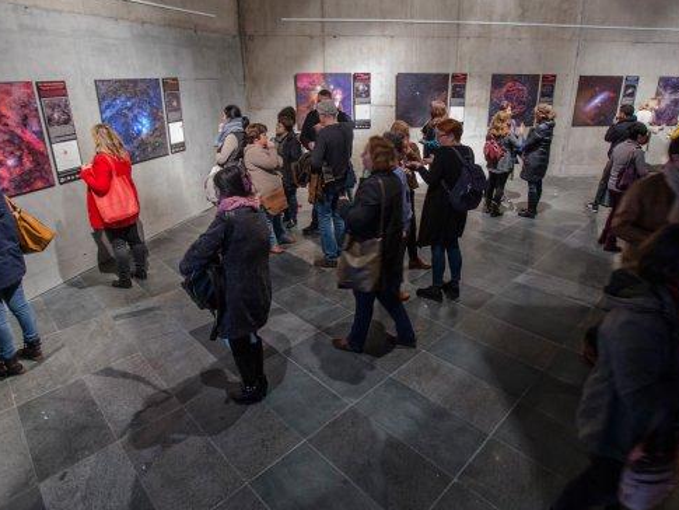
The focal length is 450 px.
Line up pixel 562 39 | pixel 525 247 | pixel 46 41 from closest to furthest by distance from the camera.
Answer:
pixel 46 41 < pixel 525 247 < pixel 562 39

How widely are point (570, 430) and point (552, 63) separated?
895 cm

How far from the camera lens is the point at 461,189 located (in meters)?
4.22

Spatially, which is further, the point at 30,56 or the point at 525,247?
the point at 525,247

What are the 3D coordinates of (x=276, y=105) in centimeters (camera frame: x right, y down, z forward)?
(-128, -310, 933)

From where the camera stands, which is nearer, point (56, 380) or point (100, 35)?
point (56, 380)

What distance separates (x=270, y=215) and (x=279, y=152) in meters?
1.01

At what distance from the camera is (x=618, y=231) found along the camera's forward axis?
120 inches

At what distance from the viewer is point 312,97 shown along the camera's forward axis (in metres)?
9.17

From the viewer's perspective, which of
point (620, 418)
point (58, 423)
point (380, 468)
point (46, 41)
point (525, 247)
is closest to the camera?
point (620, 418)

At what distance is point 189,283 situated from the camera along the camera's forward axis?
10.1 feet

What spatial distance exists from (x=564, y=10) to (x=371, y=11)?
4180 millimetres

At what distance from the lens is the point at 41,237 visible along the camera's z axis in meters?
4.03

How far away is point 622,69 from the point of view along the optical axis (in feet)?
31.6

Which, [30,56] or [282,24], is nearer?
[30,56]

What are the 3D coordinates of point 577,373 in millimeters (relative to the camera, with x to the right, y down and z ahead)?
(2023, 1002, 3656)

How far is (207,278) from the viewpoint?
10.1 ft

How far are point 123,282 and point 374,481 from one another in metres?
4.03

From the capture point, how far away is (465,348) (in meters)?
4.08

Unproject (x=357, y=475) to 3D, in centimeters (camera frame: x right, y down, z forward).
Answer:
(12, 141, 287)

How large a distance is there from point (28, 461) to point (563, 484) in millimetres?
3481

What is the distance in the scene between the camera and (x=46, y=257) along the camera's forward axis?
5.44 meters

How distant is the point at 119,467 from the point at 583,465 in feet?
9.92
